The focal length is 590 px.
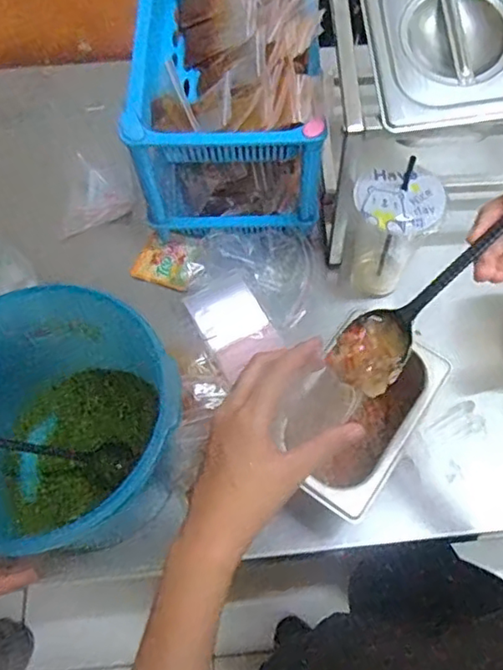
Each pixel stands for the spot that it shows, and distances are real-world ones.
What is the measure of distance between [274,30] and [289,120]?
12.1 centimetres

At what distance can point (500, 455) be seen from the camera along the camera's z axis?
2.018ft

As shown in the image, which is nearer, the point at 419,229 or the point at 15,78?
the point at 419,229

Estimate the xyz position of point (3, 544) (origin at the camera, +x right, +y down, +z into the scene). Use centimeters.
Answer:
(-20.1, 17.0, 50.0)

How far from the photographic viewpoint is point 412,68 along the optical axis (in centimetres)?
51.3

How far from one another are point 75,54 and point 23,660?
5.757ft

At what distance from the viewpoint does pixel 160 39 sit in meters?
0.666

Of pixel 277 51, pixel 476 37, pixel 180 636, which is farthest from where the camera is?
pixel 277 51

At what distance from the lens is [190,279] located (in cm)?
69.7

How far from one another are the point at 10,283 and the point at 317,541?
38.2 centimetres

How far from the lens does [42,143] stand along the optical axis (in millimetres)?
785

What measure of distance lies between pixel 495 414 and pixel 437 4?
1.350ft

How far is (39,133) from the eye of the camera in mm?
799

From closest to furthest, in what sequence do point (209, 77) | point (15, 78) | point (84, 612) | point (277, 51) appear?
1. point (277, 51)
2. point (209, 77)
3. point (15, 78)
4. point (84, 612)

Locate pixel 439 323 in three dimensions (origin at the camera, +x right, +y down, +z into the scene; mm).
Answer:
(226, -14, 704)

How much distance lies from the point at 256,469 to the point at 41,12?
2040 millimetres

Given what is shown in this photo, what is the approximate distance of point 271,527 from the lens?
0.592 metres

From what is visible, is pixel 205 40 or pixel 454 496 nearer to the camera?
pixel 454 496

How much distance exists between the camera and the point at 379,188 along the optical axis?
0.571 meters

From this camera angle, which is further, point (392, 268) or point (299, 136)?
point (392, 268)

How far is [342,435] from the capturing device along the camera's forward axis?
0.390 metres

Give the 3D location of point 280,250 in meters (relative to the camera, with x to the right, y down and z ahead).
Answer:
(0.034, -0.100, 0.695)

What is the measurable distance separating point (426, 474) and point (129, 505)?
0.298 m
